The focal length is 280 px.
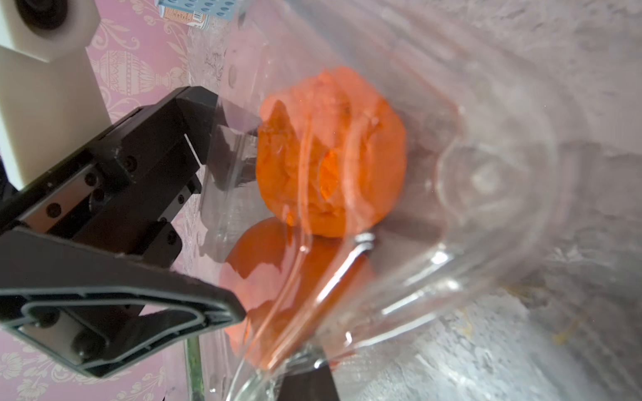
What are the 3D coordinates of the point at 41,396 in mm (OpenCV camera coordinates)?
(-594, 388, 557)

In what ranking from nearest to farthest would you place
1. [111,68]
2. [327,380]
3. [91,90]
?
1. [327,380]
2. [91,90]
3. [111,68]

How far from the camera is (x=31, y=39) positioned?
0.09 m

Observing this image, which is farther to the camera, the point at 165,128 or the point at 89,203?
the point at 165,128

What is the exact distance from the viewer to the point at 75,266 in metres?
0.09

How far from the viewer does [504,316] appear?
10.3cm

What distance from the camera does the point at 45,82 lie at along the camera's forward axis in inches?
4.15

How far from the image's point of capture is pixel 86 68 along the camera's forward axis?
4.77 inches

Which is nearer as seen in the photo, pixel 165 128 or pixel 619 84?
pixel 619 84

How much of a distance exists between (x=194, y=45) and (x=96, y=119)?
477 mm

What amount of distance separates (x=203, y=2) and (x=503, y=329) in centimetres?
32.1

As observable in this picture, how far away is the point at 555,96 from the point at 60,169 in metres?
0.19

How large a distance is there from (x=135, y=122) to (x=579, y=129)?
0.602 ft

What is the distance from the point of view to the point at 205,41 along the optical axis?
44.9 centimetres

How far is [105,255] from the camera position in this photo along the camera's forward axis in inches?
3.55

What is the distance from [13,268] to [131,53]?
2.167 ft

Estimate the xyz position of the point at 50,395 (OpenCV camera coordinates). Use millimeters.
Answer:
(-582, 392, 565)

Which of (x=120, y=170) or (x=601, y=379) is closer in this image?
(x=601, y=379)

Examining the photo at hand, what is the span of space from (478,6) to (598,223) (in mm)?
80

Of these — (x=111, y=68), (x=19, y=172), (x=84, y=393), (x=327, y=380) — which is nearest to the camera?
(x=327, y=380)

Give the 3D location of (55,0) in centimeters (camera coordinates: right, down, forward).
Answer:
(-9.9, -6.9, 9.6)

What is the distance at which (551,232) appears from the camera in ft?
0.30

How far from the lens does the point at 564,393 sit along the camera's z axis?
9.0cm
